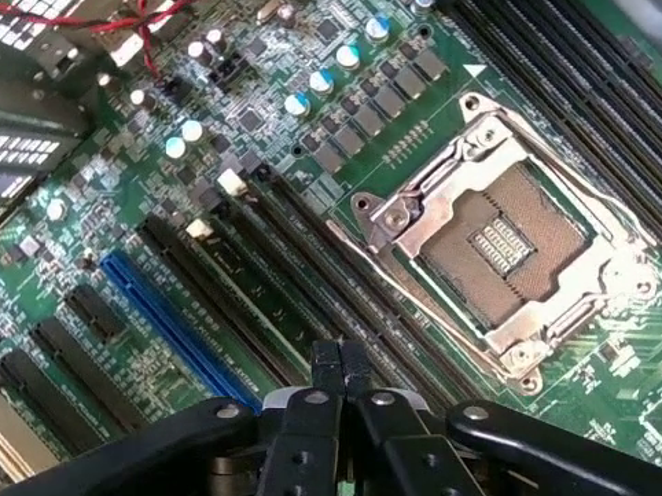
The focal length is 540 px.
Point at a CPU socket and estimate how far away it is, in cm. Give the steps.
Pixel: (515, 250)
Endpoints: (427, 163), (591, 319)
Span in the image = √((591 − 427)² + (319 − 163)²) = 226 px
Physical span ≈ 8.4 cm
Distance from the camera = focal length × physical span ÷ span in the image = 540 × 8.4 ÷ 226 = 20.1 cm
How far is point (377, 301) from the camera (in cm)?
20.5
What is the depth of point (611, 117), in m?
0.198
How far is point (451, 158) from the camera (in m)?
0.202
